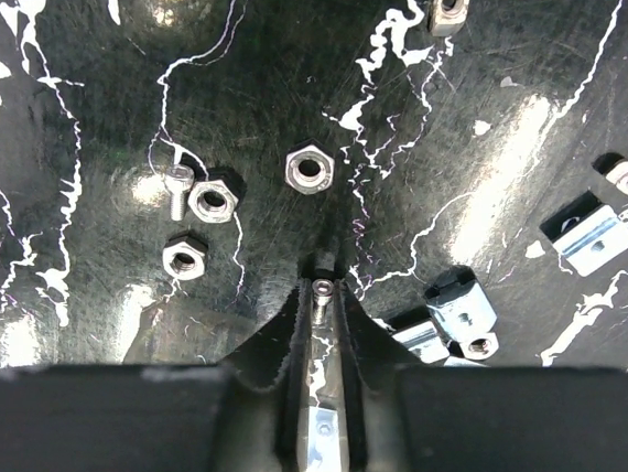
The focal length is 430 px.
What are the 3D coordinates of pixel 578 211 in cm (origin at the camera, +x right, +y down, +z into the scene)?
(8.4, -0.8, 13.4)

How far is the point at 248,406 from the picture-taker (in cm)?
4.5

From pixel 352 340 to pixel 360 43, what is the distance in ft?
0.244

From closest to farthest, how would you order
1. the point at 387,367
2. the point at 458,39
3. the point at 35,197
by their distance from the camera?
the point at 387,367
the point at 458,39
the point at 35,197

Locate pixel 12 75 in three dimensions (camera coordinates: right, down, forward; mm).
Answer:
(-81, -43, 117)

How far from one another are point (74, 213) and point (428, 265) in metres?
0.117

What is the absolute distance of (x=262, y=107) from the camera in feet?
0.394

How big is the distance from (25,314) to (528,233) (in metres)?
0.180

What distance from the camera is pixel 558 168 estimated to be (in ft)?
0.415

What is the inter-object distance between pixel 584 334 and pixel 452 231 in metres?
0.074

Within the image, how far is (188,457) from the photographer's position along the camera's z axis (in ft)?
0.116

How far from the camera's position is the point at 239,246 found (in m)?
0.144

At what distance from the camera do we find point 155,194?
0.442ft

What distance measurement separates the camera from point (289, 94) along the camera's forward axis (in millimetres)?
118

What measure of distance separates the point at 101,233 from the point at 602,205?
0.158 metres

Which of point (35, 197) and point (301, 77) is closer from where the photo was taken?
point (301, 77)

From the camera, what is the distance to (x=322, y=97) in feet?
0.388

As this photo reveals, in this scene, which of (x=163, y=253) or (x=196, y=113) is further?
(x=163, y=253)

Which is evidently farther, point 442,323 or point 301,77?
point 442,323

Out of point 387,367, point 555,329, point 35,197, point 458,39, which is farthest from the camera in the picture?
point 555,329

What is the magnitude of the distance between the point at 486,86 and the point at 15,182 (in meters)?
0.142

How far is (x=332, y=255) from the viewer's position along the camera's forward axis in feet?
0.474

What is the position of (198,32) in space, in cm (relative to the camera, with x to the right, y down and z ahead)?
(-2.9, -5.2, 11.1)
